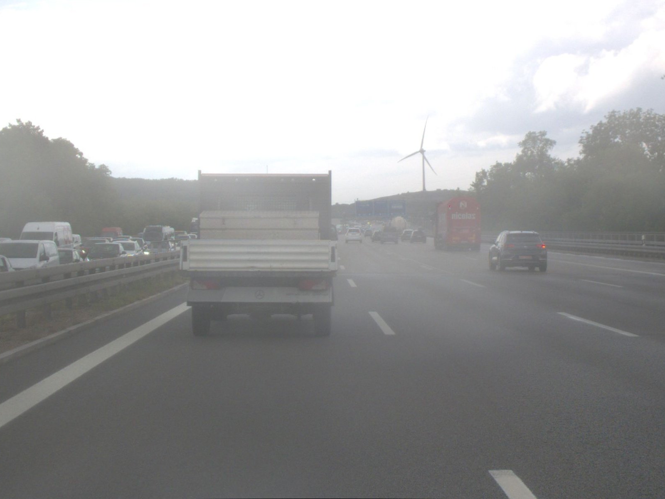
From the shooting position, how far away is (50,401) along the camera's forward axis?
12474mm

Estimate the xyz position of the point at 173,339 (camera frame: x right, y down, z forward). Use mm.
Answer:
(-2153, 1212, 19301)

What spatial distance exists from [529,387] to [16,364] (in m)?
5.71

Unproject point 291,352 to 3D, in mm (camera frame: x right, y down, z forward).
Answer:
(-513, 1266, 17735)

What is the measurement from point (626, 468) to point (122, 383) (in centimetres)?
627

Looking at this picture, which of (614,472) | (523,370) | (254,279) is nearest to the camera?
(614,472)

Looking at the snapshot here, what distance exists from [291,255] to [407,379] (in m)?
3.48

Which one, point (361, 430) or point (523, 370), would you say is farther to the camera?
point (523, 370)

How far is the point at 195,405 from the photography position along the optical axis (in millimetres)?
12187

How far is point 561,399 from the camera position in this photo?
12738 mm

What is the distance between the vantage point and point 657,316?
25.2 m

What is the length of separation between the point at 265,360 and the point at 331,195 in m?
4.14

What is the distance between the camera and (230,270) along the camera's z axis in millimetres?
17236

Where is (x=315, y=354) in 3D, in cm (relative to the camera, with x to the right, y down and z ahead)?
(-21, 127, 1730)

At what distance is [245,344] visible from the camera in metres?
17.5

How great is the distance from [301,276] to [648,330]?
679cm

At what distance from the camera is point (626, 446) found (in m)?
10.0

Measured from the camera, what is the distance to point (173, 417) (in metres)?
11.3

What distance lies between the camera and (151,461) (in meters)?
9.32

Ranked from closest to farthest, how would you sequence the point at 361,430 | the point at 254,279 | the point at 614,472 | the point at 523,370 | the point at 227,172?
the point at 614,472 < the point at 361,430 < the point at 523,370 < the point at 254,279 < the point at 227,172

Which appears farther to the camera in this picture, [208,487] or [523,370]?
[523,370]

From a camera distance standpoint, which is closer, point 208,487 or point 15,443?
point 208,487

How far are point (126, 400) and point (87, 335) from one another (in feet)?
24.9
